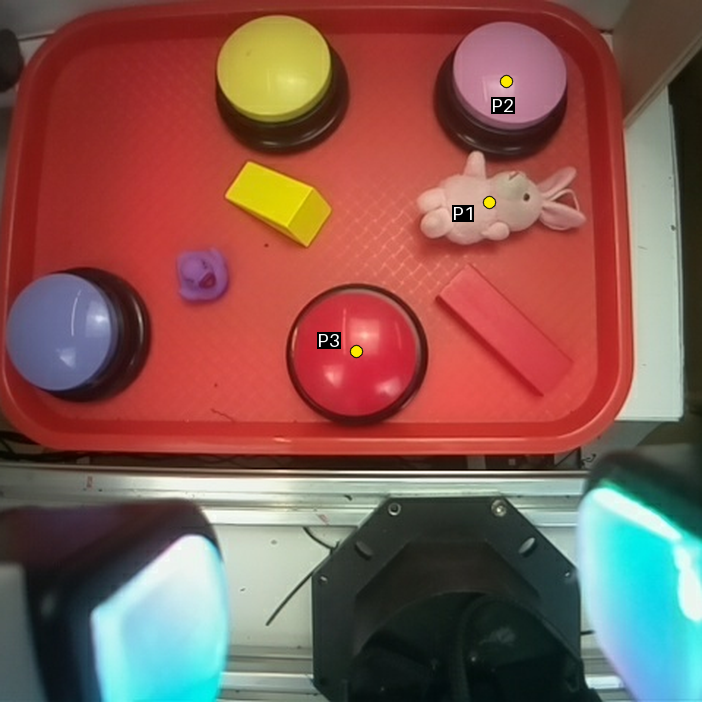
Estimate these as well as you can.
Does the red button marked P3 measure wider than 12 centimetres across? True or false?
False
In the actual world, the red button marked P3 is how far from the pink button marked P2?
18.9 centimetres
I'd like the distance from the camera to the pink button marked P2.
28.8 centimetres
